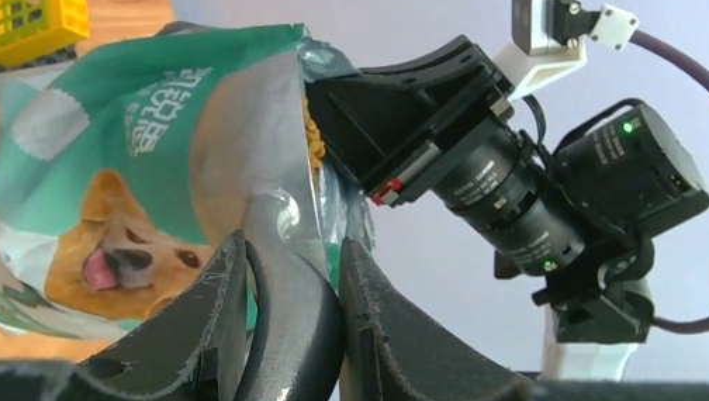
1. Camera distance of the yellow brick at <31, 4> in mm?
About 498 millimetres.
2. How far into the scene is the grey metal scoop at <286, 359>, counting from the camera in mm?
Somewhere near 111 millimetres.
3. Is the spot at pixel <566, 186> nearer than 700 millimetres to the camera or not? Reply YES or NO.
YES
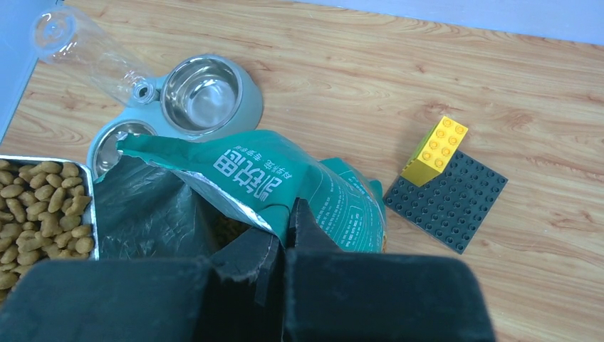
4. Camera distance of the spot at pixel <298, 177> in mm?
About 128 millimetres.
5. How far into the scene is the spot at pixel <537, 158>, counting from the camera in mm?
Somewhere near 440 millimetres.
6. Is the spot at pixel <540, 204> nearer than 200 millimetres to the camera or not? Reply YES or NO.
NO
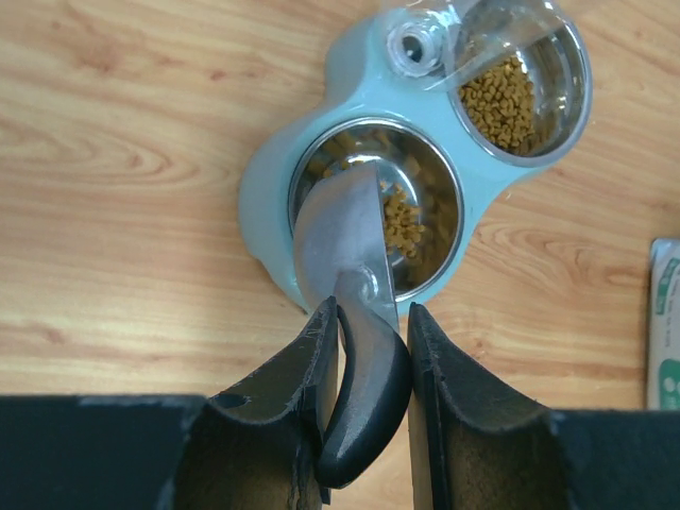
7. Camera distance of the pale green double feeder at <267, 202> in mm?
About 282 millimetres.
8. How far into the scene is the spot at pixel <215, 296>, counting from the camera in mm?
Somewhere near 312 millimetres.
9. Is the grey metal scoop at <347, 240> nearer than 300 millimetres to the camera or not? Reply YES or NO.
YES
